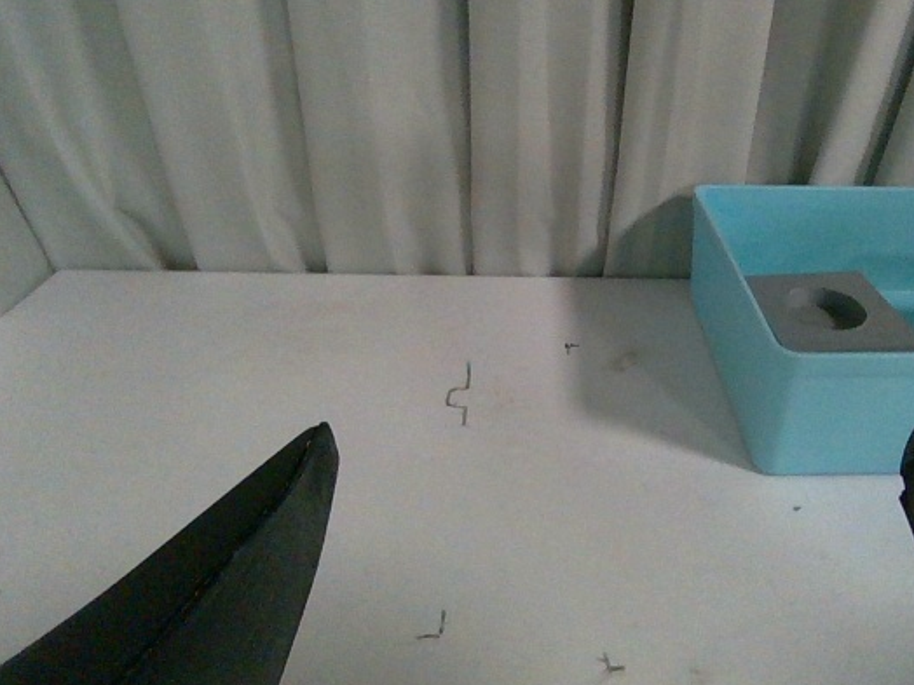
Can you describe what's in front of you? I'm looking at a whitish tabletop with a few dark pen-like marks on it and pale curtains hanging behind. On the right is a light blue open container holding a grey block with a round hollow in it. Dark gripper fingers show at the edges of the view.
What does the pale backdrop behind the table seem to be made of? Pleated fabric, like a curtain.
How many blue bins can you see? I can see one blue bin.
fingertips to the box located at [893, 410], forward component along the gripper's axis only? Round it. 24 centimeters
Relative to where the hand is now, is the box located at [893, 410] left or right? right
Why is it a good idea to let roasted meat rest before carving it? Resting lets the juices settle back through the meat, so less runs out when you cut it.
